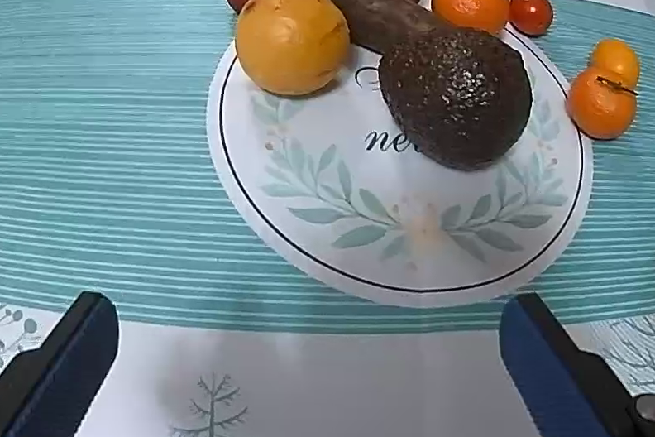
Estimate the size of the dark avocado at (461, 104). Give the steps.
Real size: about 6.2 cm
Opposite edges: (436, 30), (482, 166)
Size in pixels = sqrt((482 - 436)^2 + (166 - 30)^2) = 144 px
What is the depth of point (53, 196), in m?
0.215
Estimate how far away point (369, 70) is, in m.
0.263
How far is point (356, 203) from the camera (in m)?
0.221
